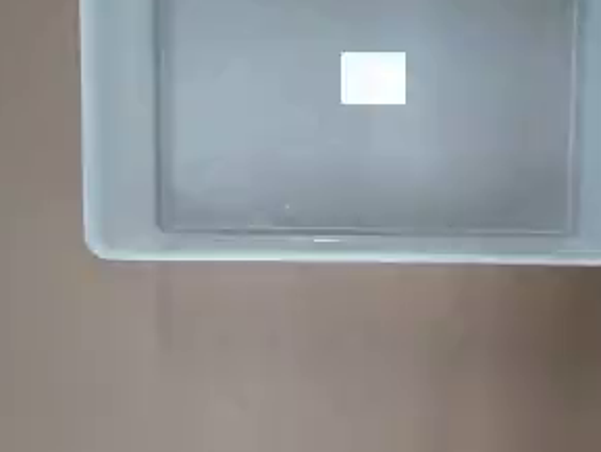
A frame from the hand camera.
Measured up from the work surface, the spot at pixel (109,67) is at 6.7 centimetres.
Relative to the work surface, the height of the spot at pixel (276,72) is 0.0 centimetres.
